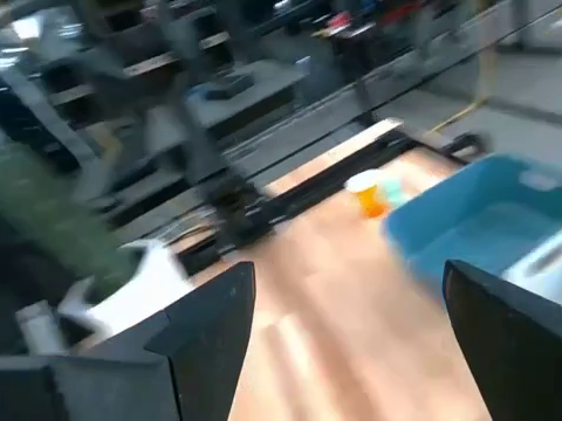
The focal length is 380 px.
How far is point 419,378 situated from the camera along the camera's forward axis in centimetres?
37.9

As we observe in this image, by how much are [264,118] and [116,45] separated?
677 mm

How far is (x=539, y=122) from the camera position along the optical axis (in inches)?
81.43

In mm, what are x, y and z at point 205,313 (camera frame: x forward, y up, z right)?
(74, -20, -14)

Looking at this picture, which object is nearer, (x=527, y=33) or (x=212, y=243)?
(x=212, y=243)

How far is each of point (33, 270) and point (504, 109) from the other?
2.624m

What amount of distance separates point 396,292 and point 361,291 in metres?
0.050

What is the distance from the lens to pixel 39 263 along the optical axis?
647mm

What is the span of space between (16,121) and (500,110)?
3.538m

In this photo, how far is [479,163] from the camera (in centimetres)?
48.4

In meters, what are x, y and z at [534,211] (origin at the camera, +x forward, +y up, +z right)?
(0.455, -0.001, 0.326)

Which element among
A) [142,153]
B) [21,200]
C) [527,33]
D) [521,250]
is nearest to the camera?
[521,250]

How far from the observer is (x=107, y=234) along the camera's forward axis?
539mm

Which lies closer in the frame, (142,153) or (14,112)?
(142,153)

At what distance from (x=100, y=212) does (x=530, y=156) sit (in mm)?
1984

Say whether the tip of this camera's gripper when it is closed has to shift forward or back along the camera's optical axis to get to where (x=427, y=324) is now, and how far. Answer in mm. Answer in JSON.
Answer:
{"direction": "forward", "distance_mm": 316}

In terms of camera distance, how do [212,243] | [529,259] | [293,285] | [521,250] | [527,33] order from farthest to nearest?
1. [527,33]
2. [212,243]
3. [293,285]
4. [521,250]
5. [529,259]

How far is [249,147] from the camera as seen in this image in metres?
3.601

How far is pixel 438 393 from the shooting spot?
0.359 m

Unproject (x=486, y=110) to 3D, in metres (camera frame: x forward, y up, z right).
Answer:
(2.419, 0.675, 1.385)

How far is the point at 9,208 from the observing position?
48.1cm

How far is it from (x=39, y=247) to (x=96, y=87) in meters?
0.368

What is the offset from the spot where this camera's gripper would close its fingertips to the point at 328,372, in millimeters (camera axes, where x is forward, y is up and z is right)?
(327, -169, 35)

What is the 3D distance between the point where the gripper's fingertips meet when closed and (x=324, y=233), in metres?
0.546

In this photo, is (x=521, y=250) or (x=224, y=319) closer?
(x=224, y=319)

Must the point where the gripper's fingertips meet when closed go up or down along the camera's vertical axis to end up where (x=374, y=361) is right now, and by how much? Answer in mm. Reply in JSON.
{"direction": "down", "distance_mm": 153}

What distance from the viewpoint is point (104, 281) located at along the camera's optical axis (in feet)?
1.749
